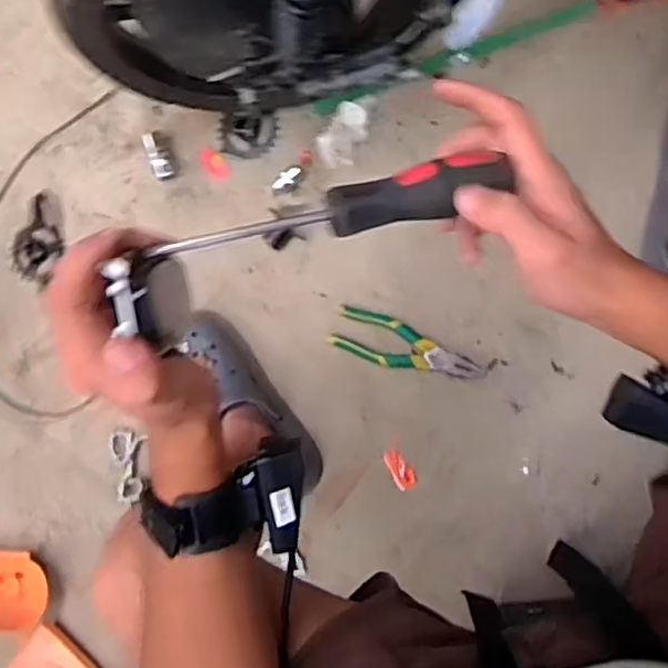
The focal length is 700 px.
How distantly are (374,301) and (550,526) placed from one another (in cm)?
35.9

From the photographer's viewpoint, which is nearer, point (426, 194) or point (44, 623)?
point (426, 194)

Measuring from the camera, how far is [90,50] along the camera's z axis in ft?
2.503

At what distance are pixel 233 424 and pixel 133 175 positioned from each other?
0.395m

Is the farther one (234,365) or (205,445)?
(234,365)

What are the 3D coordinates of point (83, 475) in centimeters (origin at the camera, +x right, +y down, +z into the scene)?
(-36.4, 20.6, 102.3)

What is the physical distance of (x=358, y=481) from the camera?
92.1 cm

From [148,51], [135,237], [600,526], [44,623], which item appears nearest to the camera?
[135,237]

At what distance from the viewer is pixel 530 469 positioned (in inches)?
34.68

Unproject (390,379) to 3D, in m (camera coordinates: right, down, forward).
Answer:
(0.073, 0.059, 0.907)

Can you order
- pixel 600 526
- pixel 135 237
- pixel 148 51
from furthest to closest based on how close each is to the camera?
pixel 600 526, pixel 148 51, pixel 135 237

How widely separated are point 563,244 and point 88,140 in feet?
2.805

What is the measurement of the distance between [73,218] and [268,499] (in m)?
0.712

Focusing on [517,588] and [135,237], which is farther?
[517,588]

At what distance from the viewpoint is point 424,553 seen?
2.986 feet

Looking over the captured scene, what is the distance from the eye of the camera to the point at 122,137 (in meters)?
1.002

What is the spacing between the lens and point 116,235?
1.180 ft

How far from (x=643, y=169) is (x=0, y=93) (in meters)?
0.921

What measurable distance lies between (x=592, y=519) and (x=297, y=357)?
16.68 inches

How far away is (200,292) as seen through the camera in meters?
0.938

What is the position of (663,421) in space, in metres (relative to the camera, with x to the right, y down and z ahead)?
(0.194, 0.052, 0.416)

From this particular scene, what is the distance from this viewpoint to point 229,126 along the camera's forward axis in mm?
969

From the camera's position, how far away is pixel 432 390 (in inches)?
35.30
